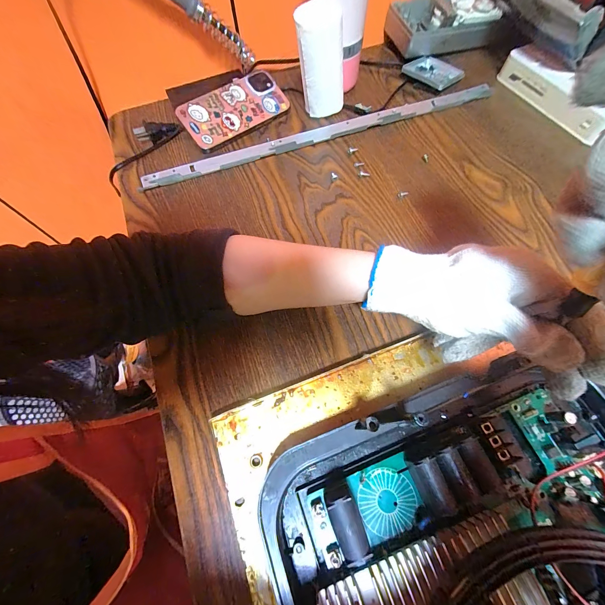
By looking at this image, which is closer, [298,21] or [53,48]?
[298,21]

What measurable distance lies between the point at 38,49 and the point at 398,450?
2.044 feet

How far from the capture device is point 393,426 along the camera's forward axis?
214mm

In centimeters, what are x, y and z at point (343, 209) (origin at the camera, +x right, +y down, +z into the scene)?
(4.8, -10.9, 33.0)

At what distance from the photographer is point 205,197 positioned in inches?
13.84

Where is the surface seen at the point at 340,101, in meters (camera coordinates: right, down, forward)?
(0.052, -0.278, 0.387)

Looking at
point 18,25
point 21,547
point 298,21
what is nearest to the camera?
point 21,547

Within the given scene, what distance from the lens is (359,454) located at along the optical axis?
222 mm

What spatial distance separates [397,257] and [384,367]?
0.338ft

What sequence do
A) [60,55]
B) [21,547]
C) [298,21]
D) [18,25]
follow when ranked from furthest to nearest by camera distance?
1. [60,55]
2. [18,25]
3. [298,21]
4. [21,547]

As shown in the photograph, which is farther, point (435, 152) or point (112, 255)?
point (435, 152)

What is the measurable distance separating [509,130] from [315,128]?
25.7 cm

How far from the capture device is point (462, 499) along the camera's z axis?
0.597 ft

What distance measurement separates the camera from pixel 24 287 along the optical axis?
188mm

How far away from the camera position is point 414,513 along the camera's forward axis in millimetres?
200

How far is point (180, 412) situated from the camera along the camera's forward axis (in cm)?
24.6

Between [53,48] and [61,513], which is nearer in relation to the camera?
[61,513]

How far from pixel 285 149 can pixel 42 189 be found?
0.488 m

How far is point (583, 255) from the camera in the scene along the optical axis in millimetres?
119

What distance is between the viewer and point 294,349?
0.873 feet

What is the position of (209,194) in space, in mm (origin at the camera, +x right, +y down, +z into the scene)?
(-117, -136, 352)

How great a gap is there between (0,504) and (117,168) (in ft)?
1.180

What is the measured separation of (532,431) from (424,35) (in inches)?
20.15
